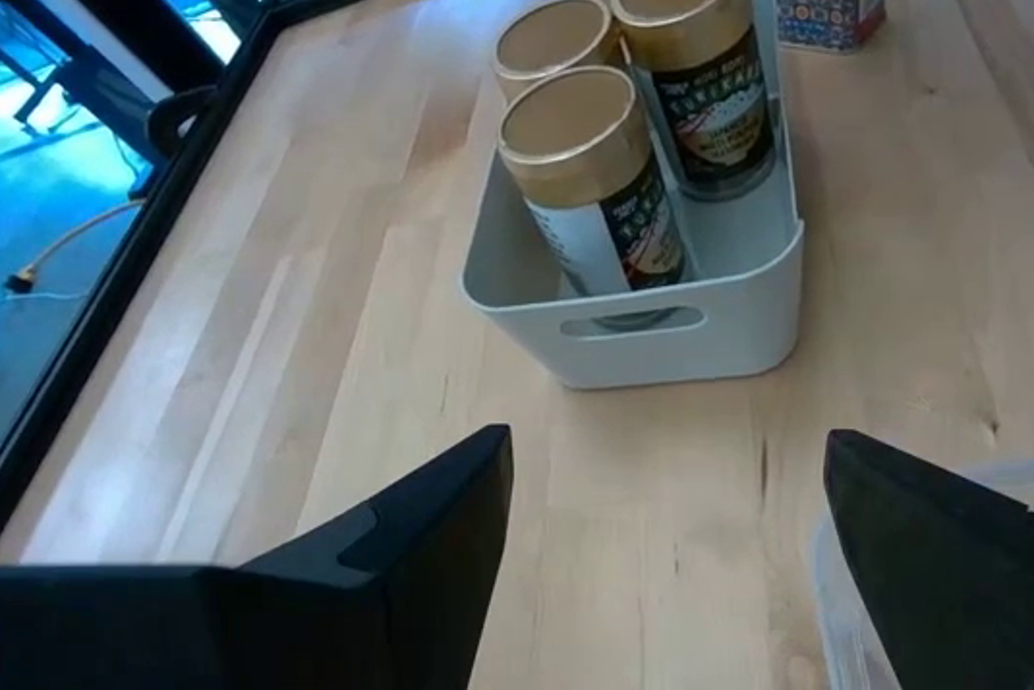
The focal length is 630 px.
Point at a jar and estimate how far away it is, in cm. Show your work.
Position in the image: (563, 33)
Edges: (493, 61), (618, 26)
Span in the image = √((618 - 493)² + (61 - 26)²) = 130 px
True span ≈ 5.8 cm
Depth = focal length · true span / span in the image = 630 · 5.8 / 130 = 28.1 cm
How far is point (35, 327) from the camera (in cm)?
235.1
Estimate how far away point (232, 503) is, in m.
0.351
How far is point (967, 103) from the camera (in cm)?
32.8
